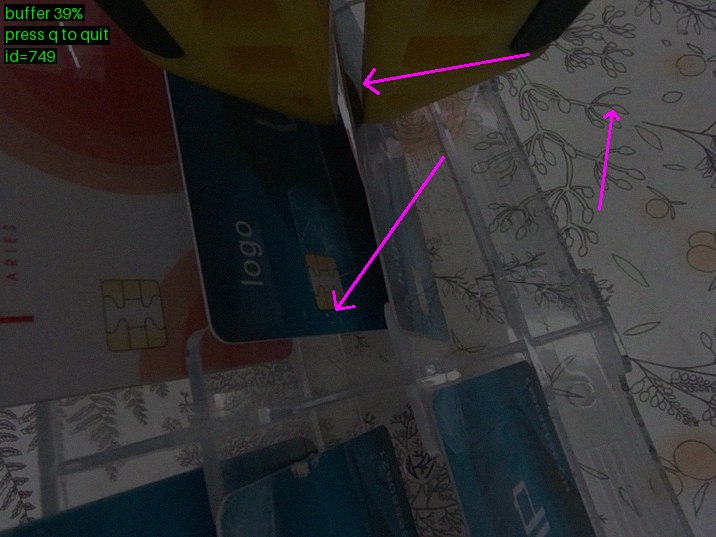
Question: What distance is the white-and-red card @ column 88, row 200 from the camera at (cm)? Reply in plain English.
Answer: The white-and-red card @ column 88, row 200 appears at a camera distance of 7 cm.

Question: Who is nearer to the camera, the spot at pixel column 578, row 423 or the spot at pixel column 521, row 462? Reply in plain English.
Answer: Comparing how far the spot at pixel column 578, row 423 and the spot at pixel column 521, row 462 are from the camera, the nearer is the spot at pixel column 521, row 462.

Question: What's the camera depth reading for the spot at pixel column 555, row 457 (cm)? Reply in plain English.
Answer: The distance from the camera to the spot at pixel column 555, row 457 is 10 cm.

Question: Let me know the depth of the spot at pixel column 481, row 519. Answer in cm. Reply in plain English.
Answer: The spot at pixel column 481, row 519 has a depth from the camera of 7 cm.

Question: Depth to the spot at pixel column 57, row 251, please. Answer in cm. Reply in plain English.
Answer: The distance from the camera to the spot at pixel column 57, row 251 is 6 cm.

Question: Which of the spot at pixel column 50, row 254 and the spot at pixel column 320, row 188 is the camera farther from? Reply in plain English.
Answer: Of the pair the spot at pixel column 50, row 254 and the spot at pixel column 320, row 188, the one farther out is the spot at pixel column 320, row 188.

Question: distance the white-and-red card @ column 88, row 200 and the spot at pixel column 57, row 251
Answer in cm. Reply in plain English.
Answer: Measured point to point, the white-and-red card @ column 88, row 200 and the spot at pixel column 57, row 251 are 1 cm apart.

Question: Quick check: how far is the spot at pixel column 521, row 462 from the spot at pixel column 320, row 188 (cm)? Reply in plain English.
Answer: Measured in 3D, the distance from the spot at pixel column 521, row 462 to the spot at pixel column 320, row 188 is 7 cm.

